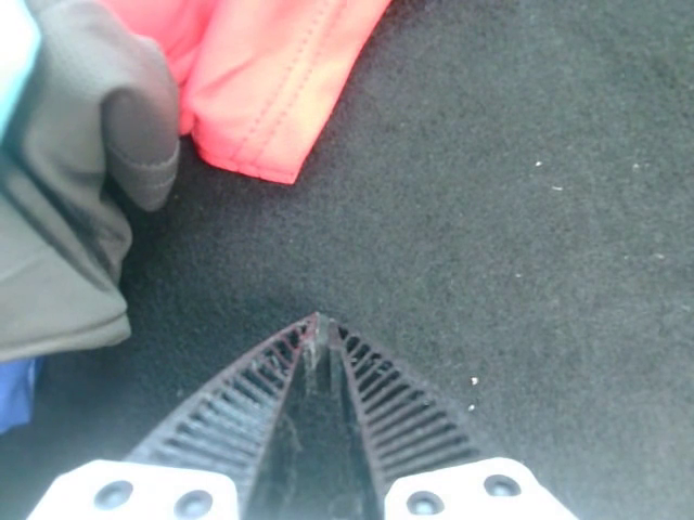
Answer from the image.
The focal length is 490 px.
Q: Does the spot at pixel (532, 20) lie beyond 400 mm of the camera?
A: no
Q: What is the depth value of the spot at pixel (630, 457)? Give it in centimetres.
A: 14.5 cm
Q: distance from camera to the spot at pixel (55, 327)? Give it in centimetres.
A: 12.2 cm
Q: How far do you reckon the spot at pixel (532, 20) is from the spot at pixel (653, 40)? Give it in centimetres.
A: 3.9 cm
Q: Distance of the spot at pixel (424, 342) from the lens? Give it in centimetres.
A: 15.7 cm
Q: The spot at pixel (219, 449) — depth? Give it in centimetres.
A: 9.0 cm
